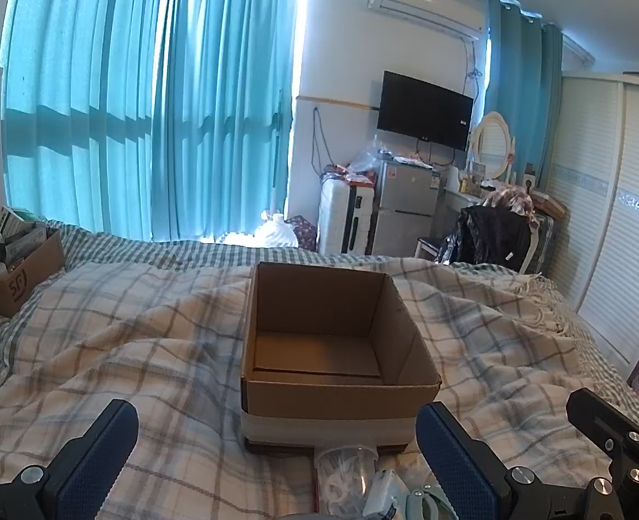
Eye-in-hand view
Tell me: the empty cardboard box located at column 332, row 336 or the tissue pack located at column 385, row 502, which is nearer the camera? Reply in plain English.
Answer:
I'd say the tissue pack.
Which one's further back, the point at column 108, row 334 or the point at column 292, row 133? Reply in plain English.
Answer:
The point at column 292, row 133 is the more distant one.
Is the point at column 234, row 507 less than 45 centimeters out from the lens?
Answer:
Yes
